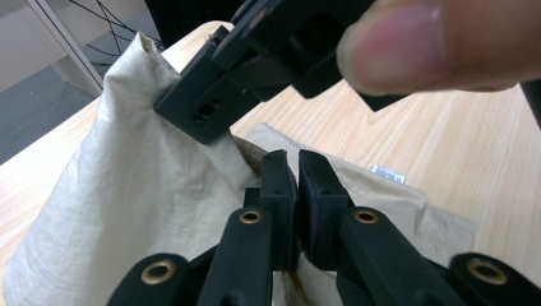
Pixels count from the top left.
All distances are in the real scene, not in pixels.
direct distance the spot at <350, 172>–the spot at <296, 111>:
9.8 cm
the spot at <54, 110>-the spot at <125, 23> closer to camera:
the spot at <125, 23>
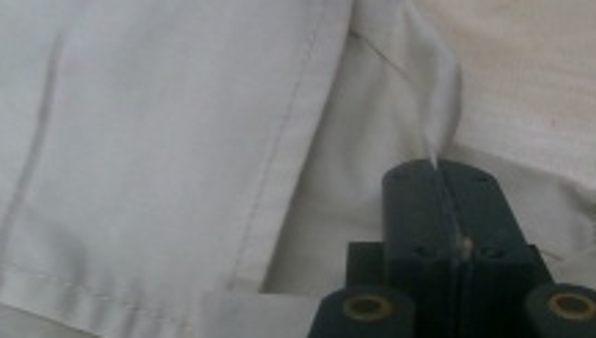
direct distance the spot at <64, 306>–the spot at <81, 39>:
5.0 cm
